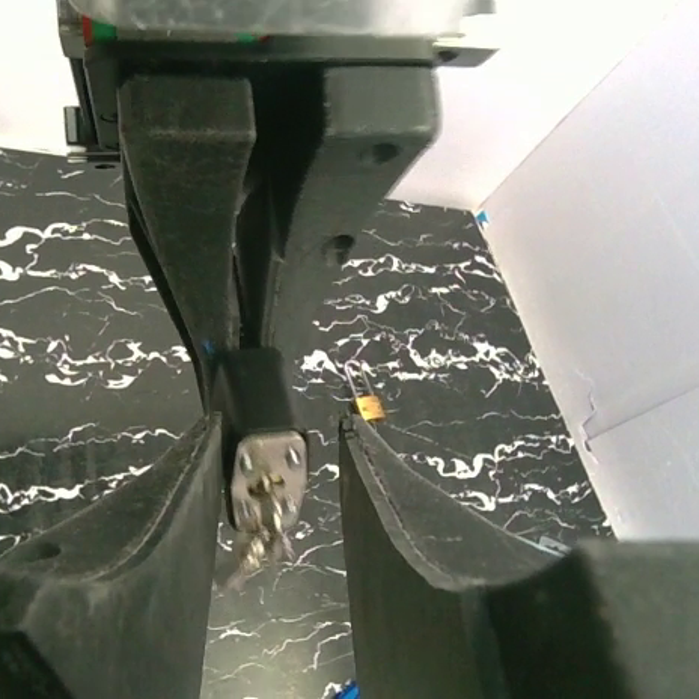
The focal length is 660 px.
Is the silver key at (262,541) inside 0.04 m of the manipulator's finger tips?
yes
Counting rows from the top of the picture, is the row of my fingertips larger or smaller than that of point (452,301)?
The row number is larger for the fingertips.
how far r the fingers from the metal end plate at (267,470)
About 1.0 cm from the metal end plate at (267,470).
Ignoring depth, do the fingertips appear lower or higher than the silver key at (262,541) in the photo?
In the photo, the fingertips appear higher than the silver key at (262,541).
